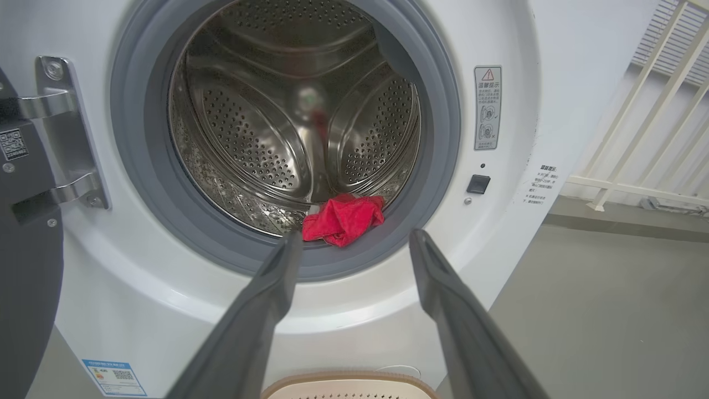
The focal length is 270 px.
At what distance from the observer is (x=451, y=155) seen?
287 mm

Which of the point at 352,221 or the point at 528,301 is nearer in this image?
the point at 352,221

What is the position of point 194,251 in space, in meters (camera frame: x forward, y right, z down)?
(0.312, -0.185, 0.067)

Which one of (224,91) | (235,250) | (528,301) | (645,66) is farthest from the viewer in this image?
(645,66)

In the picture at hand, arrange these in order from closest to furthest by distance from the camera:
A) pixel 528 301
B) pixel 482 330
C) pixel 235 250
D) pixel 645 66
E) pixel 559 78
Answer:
pixel 482 330
pixel 559 78
pixel 235 250
pixel 528 301
pixel 645 66

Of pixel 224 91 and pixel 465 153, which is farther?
pixel 224 91

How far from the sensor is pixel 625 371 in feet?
2.10

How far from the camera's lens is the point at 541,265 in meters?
0.98

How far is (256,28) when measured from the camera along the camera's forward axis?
18.97 inches

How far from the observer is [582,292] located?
0.88 meters

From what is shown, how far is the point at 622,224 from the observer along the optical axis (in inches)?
51.23

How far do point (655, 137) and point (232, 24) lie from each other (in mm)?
1896

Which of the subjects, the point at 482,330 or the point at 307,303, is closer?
the point at 482,330

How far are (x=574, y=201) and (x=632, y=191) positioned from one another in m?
0.30

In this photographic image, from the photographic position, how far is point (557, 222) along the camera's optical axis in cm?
131.3

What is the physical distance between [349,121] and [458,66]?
348 millimetres

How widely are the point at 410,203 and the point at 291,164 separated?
1.267 ft

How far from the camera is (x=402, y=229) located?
1.078 ft

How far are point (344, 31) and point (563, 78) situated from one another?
14.66 inches

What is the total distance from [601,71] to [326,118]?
1.484 ft

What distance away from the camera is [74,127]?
0.22m

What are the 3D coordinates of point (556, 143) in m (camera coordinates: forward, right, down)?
(0.275, 0.209, -0.052)

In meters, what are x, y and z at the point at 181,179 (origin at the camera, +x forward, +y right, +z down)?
(0.316, -0.203, -0.017)
